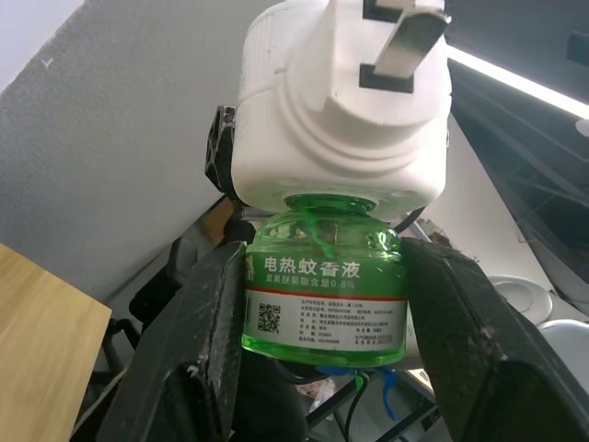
Prompt: How far off is the green liquid bottle @ column 324, row 277 from whoever took this picture, in centimeters? Digits only.
Response: 8

Prompt: what is distance of point column 446, row 287 to the camera
Answer in centimeters. Digits only.
Response: 7

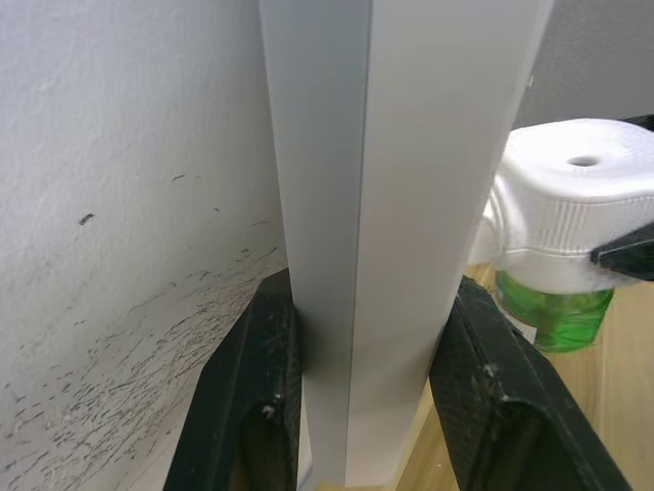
Prompt: How far off is the heater @ column 573, row 206 from whoever took this picture, in centimeters? Digits only.
Response: 9

Prompt: what is distance of point column 372, row 438 to the camera
Answer in centimeters. Digits only.
Response: 10

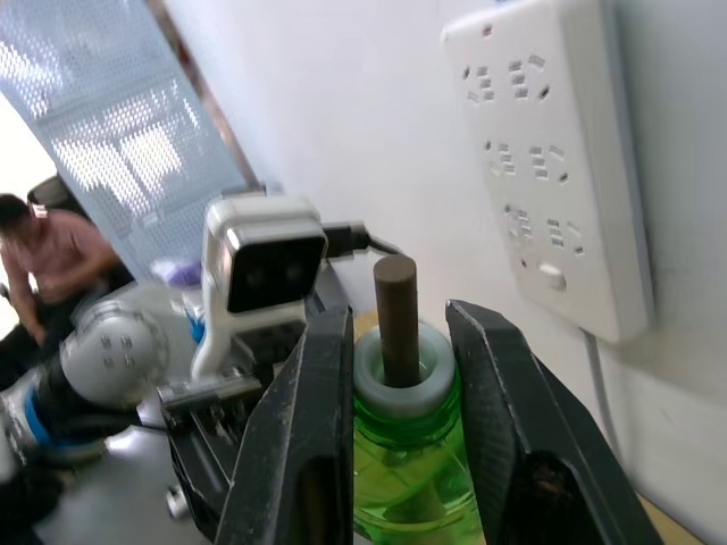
Prompt: How far off is point column 483, row 503 from whoever took this picture, in centimeters? Digits only.
Response: 7

Prompt: what is distance of the brown wick @ column 394, row 303 to the camera
Answer in centimeters. Digits only.
Response: 8

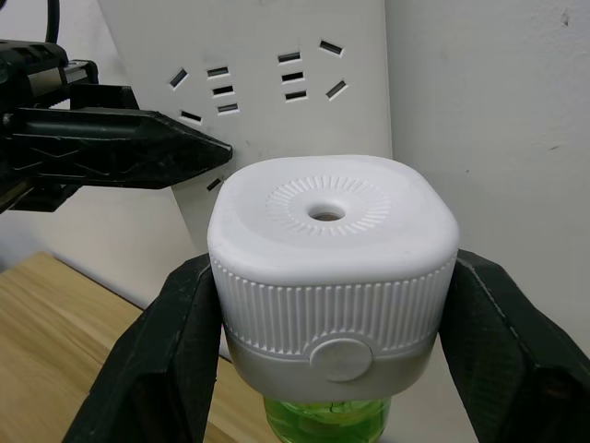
Prompt: How far off is point column 316, row 414 from whoever took this picture, in centimeters? Digits only.
Response: 9

Prompt: what is distance of the mosquito repellent heater @ column 332, row 268 to the camera
Answer in centimeters. Digits only.
Response: 7

